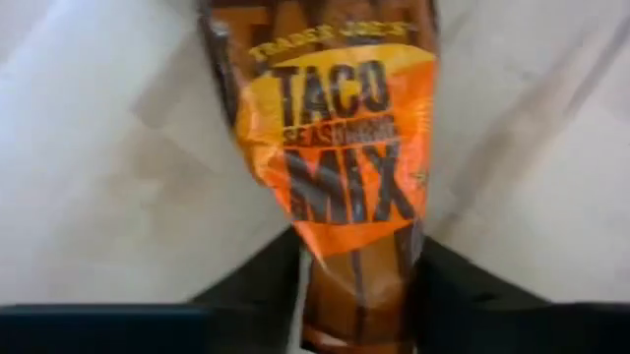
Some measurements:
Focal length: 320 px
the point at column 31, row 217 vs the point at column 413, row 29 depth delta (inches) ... 0.9
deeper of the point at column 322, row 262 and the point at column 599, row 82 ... point at column 599, row 82
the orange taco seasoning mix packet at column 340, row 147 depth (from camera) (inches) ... 3.2
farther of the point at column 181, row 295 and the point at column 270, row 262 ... point at column 181, row 295
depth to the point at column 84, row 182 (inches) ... 4.4
